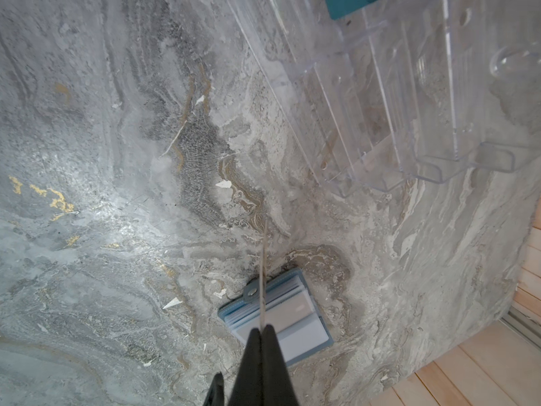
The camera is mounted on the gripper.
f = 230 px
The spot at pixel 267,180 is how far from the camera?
0.202 m.
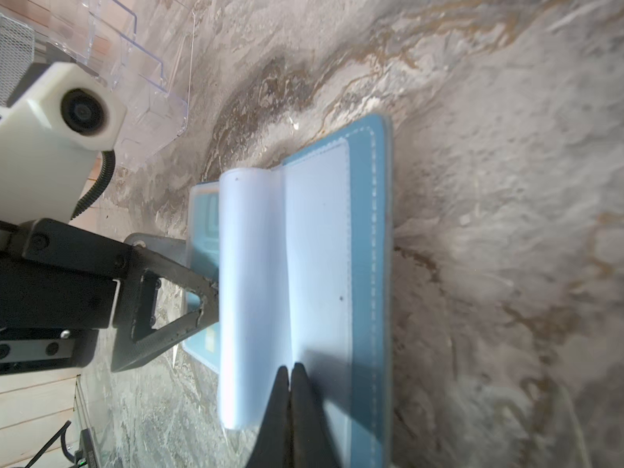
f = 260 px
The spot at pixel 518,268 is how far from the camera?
0.070 m.
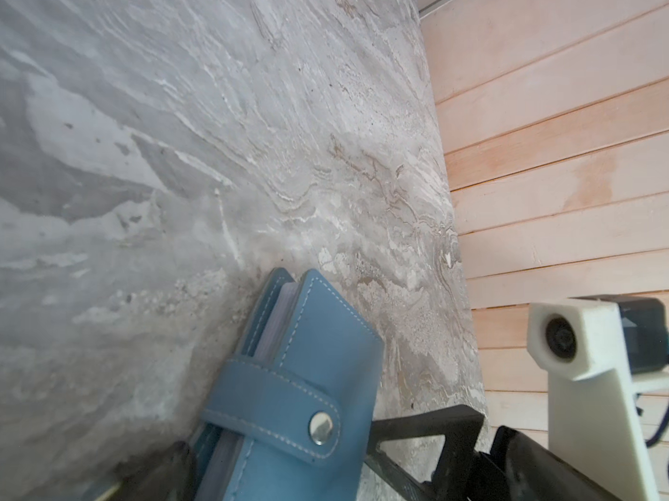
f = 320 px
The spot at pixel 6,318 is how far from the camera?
0.076 m.
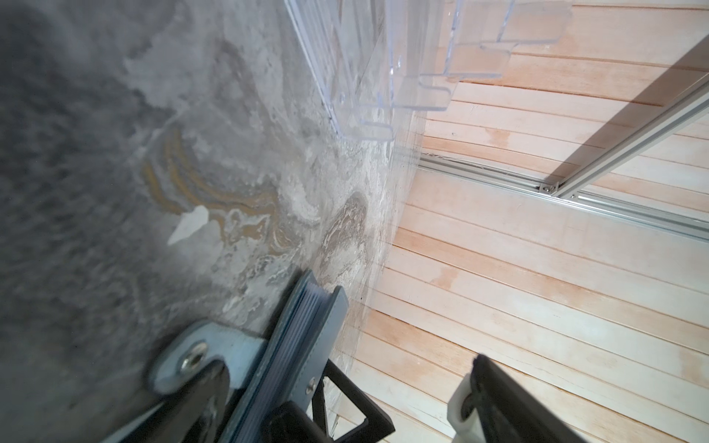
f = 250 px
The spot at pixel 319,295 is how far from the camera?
0.142 m.
